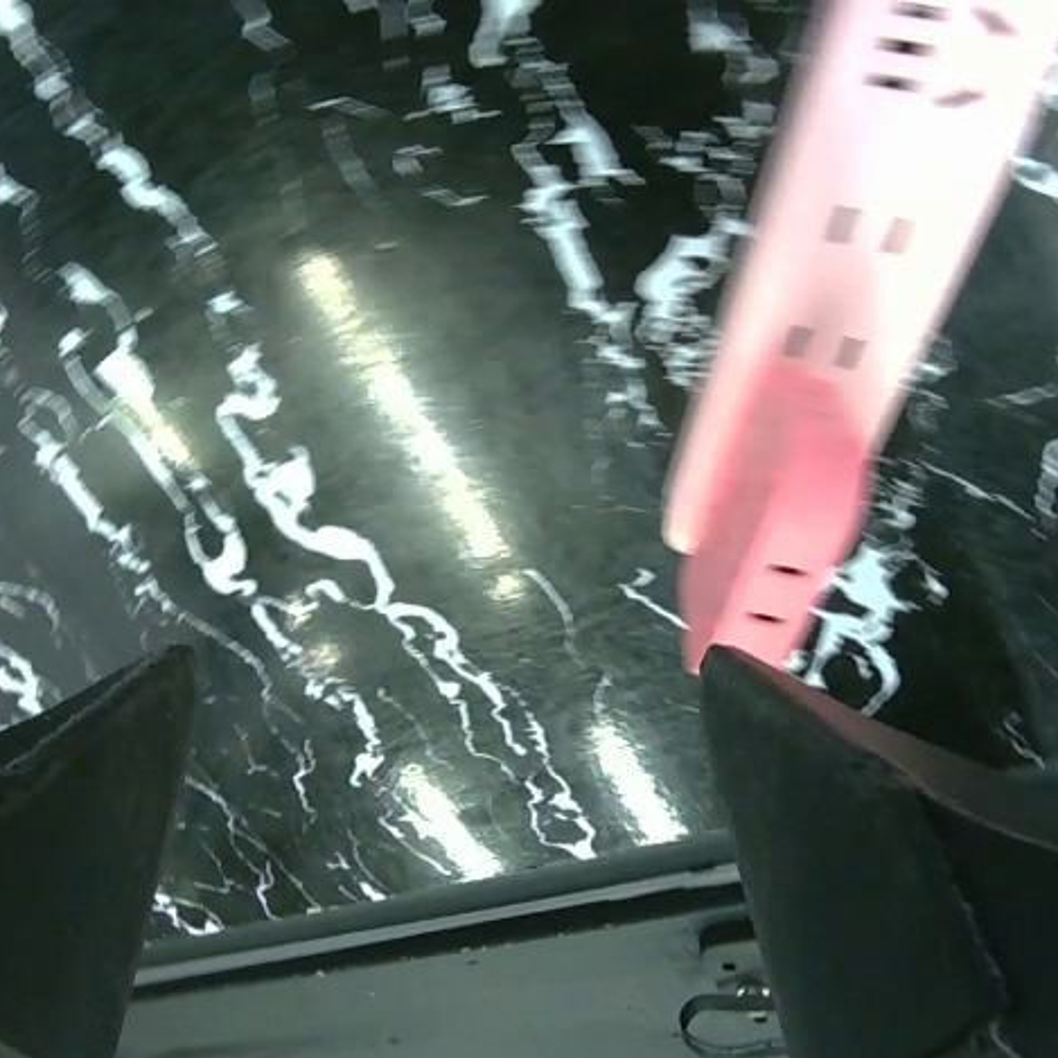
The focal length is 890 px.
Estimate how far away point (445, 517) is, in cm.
28.9
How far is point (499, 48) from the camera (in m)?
0.214
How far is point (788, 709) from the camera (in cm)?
11.1
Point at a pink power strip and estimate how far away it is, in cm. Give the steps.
Position in the image: (876, 294)
Opposite edges: (737, 266), (927, 351)
Size in pixels = √((927 − 737)² + (351 − 266)²) = 208 px
Real size ≈ 4.8 cm
Depth = focal length × real size / size in pixels = 890 × 4.8 / 208 = 20.5 cm
